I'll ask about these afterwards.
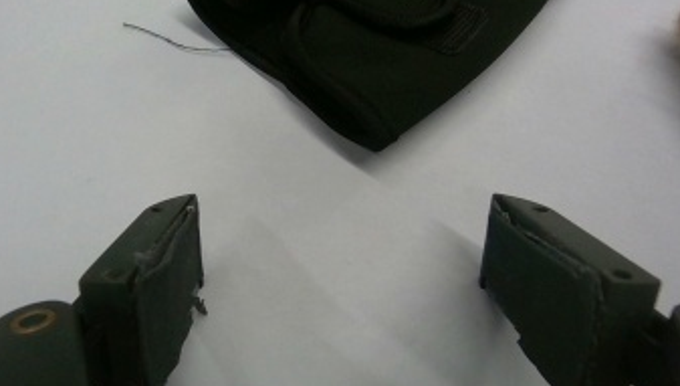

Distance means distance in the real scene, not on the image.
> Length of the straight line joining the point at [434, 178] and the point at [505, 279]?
1.7in
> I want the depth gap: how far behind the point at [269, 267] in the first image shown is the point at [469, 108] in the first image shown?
1.2in
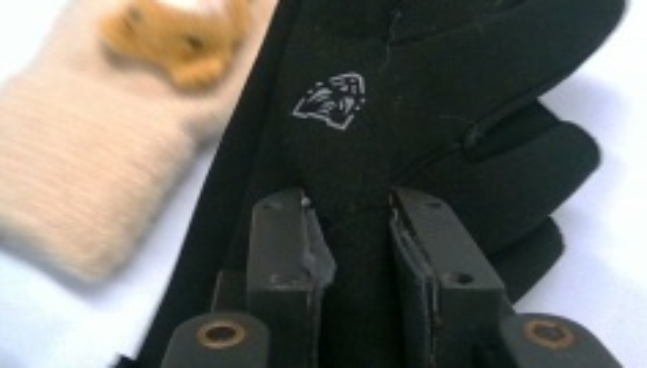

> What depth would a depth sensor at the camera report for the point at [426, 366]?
2.9in
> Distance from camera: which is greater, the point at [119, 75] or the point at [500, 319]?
the point at [119, 75]
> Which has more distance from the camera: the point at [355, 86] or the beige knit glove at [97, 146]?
the beige knit glove at [97, 146]
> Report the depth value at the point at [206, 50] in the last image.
7.1in
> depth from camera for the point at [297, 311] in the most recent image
2.9in
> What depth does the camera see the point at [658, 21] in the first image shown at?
6.4in
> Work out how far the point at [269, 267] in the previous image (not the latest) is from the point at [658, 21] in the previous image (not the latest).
6.3in
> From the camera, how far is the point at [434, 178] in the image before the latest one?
4.8in
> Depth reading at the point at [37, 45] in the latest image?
8.6in
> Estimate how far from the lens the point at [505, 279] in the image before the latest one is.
3.4in
